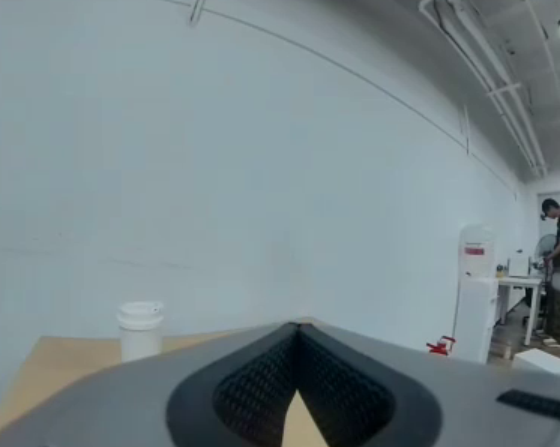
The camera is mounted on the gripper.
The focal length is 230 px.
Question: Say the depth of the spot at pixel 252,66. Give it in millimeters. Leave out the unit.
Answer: 912

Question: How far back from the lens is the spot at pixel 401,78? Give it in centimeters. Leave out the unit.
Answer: 141.3

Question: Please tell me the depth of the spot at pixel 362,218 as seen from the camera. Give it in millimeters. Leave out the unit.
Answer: 1154

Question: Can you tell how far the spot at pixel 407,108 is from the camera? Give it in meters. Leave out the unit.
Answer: 1.412

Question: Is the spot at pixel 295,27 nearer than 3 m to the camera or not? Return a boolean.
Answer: true

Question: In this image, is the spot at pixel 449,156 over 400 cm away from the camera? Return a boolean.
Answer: false

